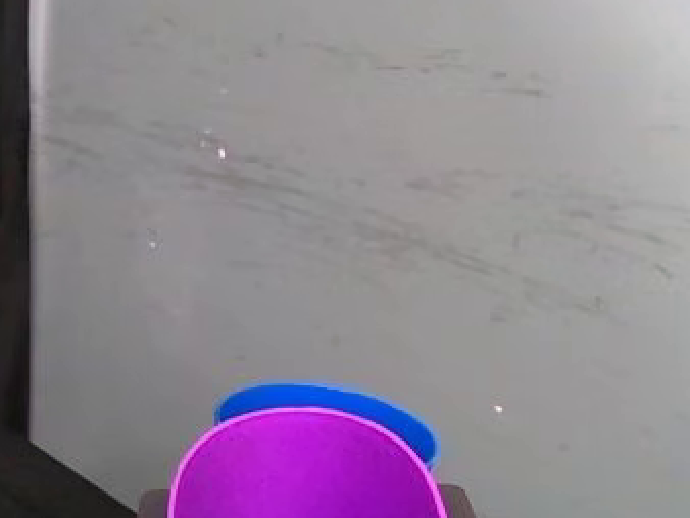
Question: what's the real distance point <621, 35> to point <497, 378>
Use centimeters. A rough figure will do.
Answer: ~26 centimeters

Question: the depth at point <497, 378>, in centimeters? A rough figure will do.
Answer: The depth is 64 centimeters.

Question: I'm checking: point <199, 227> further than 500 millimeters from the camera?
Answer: Yes

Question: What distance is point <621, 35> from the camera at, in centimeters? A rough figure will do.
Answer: Estimated at 56 centimeters.

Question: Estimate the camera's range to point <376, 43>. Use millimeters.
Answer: Depth: 668 millimeters.

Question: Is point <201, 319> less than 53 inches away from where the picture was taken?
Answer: Yes

